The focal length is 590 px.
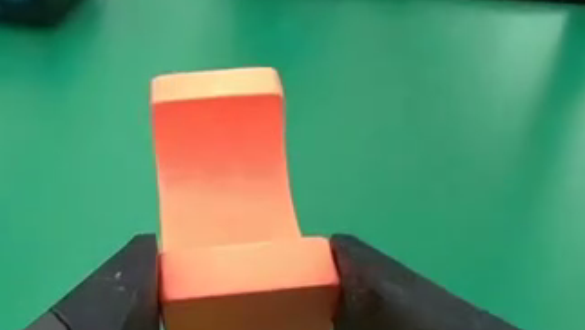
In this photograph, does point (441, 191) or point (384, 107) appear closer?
point (441, 191)

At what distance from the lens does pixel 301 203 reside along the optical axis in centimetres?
36.2

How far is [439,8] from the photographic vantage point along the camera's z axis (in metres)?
0.650

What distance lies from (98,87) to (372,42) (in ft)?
0.845

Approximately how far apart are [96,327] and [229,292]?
1.15 inches

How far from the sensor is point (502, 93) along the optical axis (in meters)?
0.508

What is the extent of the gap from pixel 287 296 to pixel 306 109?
1.189 feet

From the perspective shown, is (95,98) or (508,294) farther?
(95,98)

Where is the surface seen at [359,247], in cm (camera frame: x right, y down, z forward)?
(1.1, 1.4, 10.1)

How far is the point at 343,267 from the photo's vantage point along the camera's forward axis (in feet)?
0.319

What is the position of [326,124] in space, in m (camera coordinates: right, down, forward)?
(0.023, -0.030, 0.439)

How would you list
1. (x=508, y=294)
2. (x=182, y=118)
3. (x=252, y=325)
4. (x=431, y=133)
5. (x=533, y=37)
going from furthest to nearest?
(x=533, y=37), (x=431, y=133), (x=508, y=294), (x=182, y=118), (x=252, y=325)

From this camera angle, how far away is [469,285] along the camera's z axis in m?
0.327

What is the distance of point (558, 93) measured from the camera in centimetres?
51.8

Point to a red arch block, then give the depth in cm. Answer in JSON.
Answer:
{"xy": [225, 205], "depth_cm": 11.6}

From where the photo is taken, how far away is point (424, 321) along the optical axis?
74 millimetres

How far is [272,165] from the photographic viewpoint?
122 millimetres

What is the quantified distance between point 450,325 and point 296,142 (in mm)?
346
